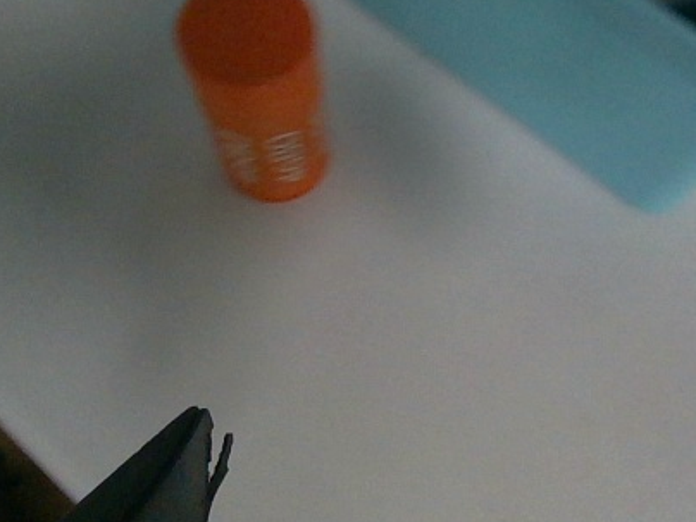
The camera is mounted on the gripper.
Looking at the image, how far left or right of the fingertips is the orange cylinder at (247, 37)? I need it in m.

left by 0.06 m

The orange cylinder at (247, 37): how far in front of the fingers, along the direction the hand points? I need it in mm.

154 mm

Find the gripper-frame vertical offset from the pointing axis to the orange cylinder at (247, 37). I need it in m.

up by 0.02 m

